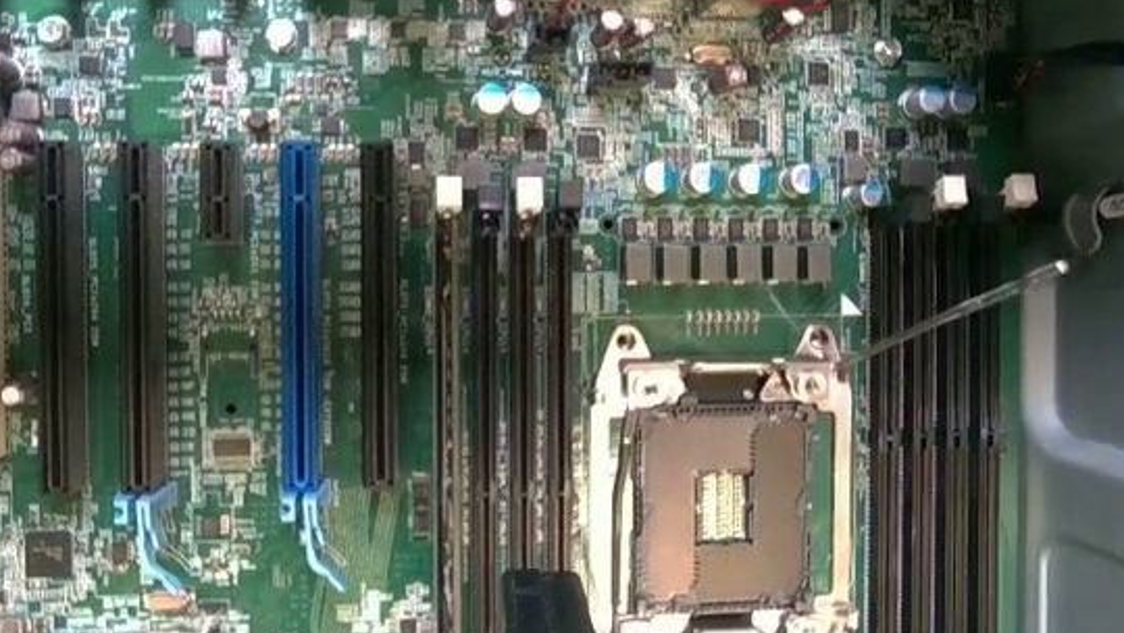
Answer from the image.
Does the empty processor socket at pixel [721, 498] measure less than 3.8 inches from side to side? yes
